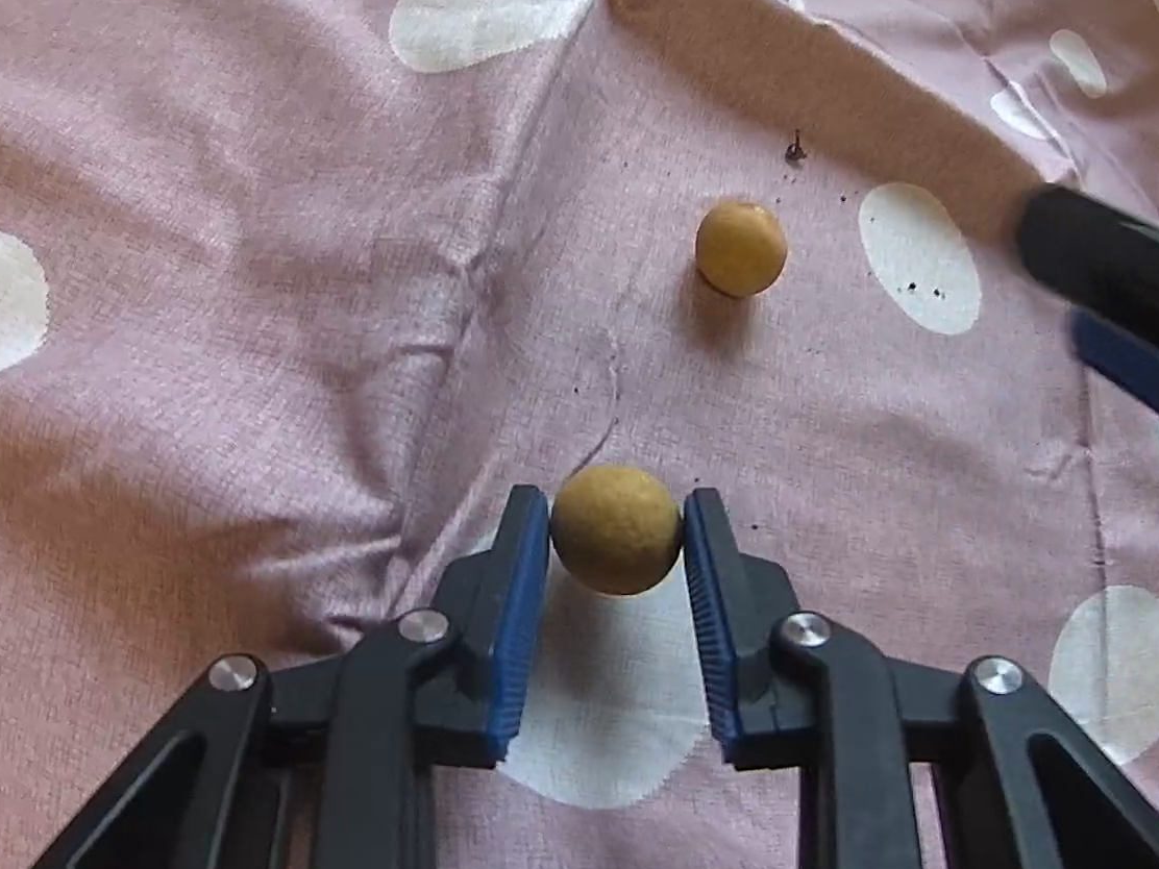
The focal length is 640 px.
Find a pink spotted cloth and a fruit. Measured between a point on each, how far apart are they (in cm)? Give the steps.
Pink spotted cloth: pixel (247, 208), depth ≈ 13.9 cm
Fruit: pixel (612, 514), depth ≈ 11.6 cm
Offset in the image plane ≈ 11.4 cm
Depth offset = 13.9 - 11.6 = 2.3 cm
Distance = √(offset in the image plane² + depth offset²) = √(11.4² + 2.3²) = 11.6 cm
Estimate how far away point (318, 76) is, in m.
0.158
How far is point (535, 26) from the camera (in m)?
0.163
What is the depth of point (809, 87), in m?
0.229
